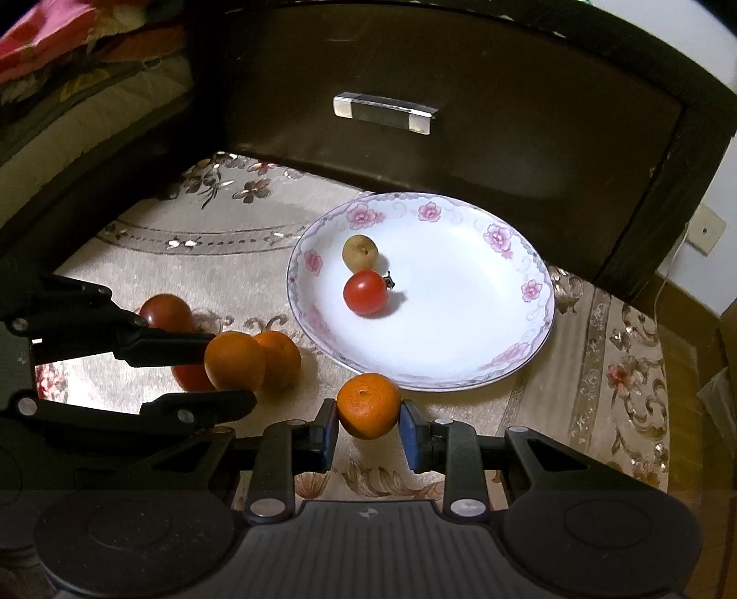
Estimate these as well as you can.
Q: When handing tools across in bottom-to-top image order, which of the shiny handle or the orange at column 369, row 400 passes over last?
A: The shiny handle
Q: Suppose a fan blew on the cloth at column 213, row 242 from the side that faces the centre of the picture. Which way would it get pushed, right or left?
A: Left
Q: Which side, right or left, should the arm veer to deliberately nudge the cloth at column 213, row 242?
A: Left
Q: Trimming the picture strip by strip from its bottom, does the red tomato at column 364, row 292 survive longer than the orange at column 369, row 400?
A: Yes
